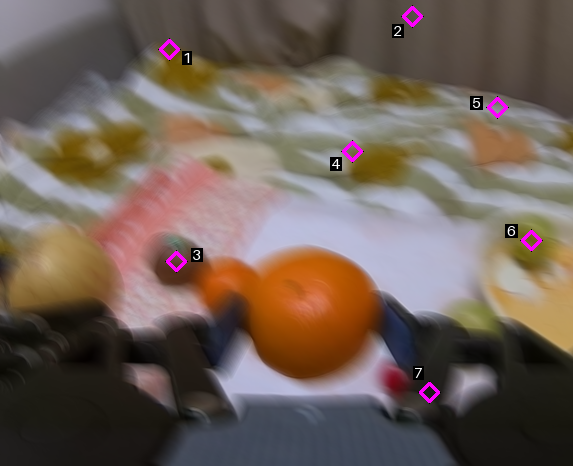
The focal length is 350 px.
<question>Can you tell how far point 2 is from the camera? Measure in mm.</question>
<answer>1147</answer>
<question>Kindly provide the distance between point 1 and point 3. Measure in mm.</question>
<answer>1075</answer>
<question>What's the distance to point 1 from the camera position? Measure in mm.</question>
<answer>1129</answer>
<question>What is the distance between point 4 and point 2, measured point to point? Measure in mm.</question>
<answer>766</answer>
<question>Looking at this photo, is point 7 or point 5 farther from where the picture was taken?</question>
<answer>point 5</answer>
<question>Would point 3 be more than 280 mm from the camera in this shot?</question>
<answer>Yes.</answer>
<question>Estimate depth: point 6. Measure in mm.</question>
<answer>313</answer>
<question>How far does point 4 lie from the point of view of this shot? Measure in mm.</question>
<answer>862</answer>
